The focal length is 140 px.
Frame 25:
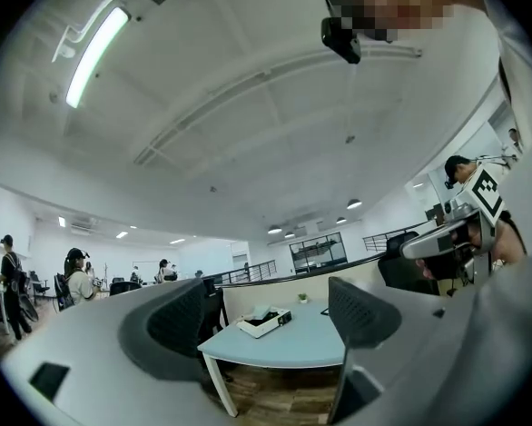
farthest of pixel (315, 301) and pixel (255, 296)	Pixel (255, 296)
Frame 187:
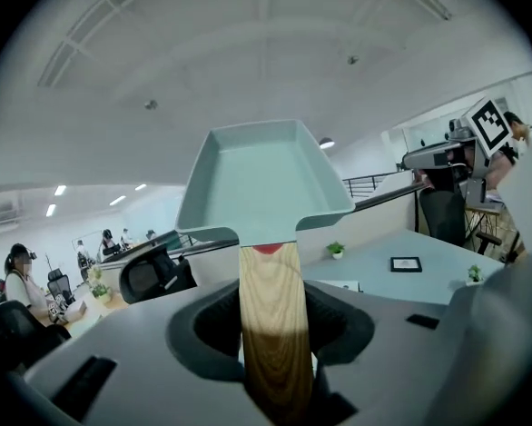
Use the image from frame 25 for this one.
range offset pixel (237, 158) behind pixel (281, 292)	1.84 meters
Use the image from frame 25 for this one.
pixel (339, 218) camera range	6.81 meters
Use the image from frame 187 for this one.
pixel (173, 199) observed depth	4.71 meters
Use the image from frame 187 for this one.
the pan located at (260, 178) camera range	0.17 meters
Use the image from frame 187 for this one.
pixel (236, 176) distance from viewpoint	0.17 meters
